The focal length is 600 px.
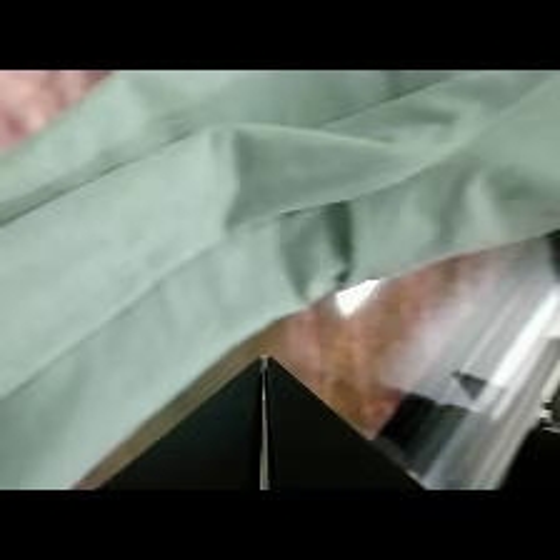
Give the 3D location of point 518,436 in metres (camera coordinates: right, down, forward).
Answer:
(0.291, 0.166, 0.677)

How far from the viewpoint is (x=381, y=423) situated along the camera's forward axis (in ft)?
1.604

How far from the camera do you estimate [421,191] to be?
465 mm

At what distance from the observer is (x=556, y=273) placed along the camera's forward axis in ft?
2.389

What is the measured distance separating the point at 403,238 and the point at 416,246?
0.067 feet

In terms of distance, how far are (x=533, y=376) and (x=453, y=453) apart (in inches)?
7.74

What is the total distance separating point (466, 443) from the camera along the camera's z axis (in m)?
0.610

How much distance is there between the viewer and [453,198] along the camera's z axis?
0.498 meters

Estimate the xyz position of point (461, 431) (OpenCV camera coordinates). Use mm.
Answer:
(200, 142, 597)

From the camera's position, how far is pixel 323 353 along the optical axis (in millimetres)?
414

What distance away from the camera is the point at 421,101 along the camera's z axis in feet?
1.452

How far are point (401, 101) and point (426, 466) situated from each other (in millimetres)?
329

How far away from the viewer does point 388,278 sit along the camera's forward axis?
0.460 m

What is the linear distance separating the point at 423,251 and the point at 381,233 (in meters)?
0.064

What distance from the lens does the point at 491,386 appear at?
638 millimetres

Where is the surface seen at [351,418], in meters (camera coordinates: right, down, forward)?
(0.068, 0.098, 0.454)

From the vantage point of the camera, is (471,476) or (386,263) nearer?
(386,263)

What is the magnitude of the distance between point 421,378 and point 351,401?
109 millimetres

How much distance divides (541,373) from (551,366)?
0.026 m

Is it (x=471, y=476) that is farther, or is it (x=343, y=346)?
(x=471, y=476)
